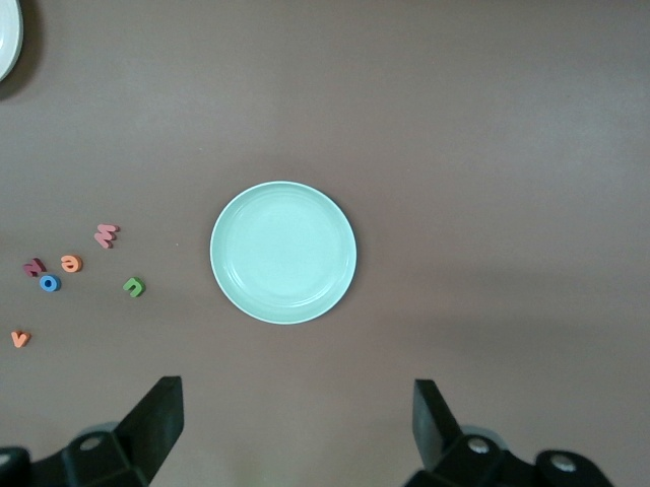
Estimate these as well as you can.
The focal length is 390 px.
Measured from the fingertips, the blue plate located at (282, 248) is 0.392 metres away.
